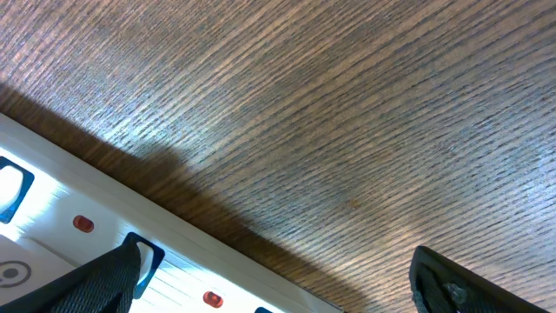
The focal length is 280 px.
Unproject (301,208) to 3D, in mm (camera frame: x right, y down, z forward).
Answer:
(10, 20, 109)

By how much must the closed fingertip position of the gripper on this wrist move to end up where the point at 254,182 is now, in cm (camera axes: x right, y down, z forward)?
(-0.8, -2.5, 1.4)

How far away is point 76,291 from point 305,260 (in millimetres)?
77

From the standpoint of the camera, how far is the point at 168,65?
0.101 meters

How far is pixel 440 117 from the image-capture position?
0.303 feet

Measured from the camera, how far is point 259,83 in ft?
0.321

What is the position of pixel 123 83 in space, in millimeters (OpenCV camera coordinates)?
(-57, -27, 105)

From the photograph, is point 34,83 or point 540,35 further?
point 34,83

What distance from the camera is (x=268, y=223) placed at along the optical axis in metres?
0.113

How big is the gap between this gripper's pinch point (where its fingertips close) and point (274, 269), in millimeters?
26

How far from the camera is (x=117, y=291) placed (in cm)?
8.2

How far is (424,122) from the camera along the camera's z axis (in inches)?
3.68

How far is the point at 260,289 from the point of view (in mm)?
105

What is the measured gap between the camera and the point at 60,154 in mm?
110

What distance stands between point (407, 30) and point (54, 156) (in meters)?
0.132

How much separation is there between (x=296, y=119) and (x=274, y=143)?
0.039 feet

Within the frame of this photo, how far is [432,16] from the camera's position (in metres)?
0.085

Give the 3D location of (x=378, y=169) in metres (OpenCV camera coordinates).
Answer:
(0.037, 0.005, 0.100)

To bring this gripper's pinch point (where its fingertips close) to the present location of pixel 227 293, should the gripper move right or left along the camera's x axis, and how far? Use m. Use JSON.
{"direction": "left", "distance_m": 0.017}

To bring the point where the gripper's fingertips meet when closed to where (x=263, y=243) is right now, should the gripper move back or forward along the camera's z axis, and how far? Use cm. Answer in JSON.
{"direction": "forward", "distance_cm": 2.1}

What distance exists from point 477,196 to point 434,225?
0.018 metres

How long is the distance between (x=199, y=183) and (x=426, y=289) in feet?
0.283

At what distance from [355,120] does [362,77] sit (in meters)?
0.014
